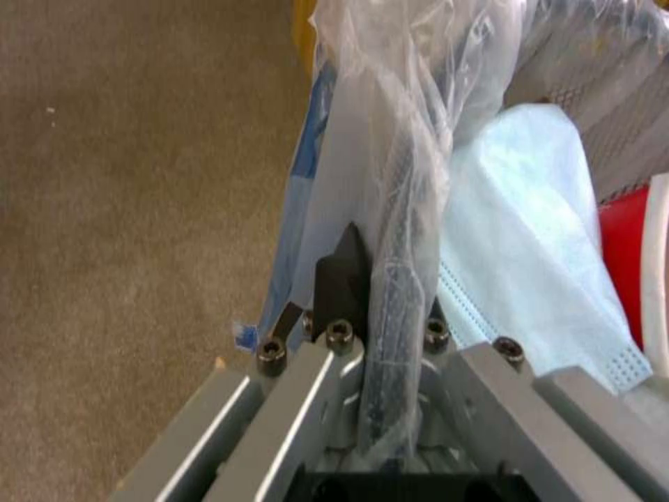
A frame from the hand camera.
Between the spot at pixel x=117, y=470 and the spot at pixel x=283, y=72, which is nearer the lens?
spot at pixel x=117, y=470
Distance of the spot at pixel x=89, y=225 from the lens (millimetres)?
513
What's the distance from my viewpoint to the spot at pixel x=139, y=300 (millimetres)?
480
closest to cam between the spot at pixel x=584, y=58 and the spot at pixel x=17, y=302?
spot at pixel x=584, y=58
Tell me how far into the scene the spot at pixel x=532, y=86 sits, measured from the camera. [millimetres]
154
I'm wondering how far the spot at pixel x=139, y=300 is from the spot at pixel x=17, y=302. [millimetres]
150
